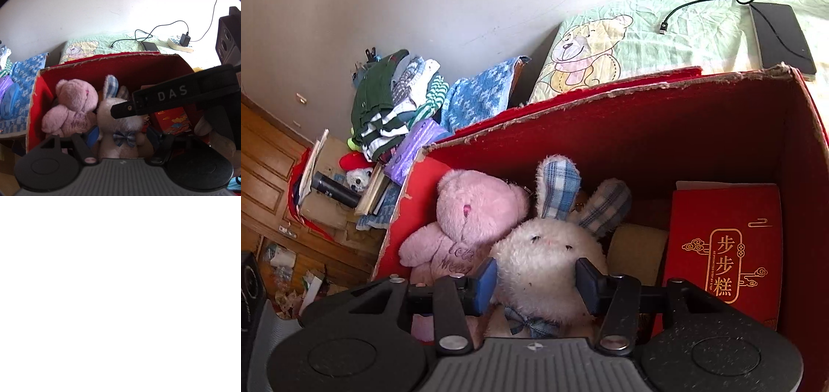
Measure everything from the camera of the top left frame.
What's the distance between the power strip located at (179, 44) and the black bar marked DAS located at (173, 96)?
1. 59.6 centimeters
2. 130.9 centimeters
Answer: 1
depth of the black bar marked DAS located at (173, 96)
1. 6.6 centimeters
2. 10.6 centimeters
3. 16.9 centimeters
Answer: 1
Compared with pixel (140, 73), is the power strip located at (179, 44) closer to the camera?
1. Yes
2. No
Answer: 2
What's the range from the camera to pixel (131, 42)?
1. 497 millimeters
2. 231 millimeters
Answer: 1
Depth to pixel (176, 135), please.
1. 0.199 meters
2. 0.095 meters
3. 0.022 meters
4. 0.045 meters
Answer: 1
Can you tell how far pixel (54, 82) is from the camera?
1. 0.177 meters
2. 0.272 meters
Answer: 1
